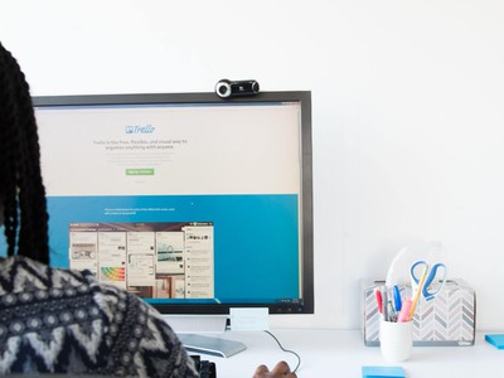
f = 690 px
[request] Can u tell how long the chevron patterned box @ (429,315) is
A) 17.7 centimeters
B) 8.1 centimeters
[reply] A
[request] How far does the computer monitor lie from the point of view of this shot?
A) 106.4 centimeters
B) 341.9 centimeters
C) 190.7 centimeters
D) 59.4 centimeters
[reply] A
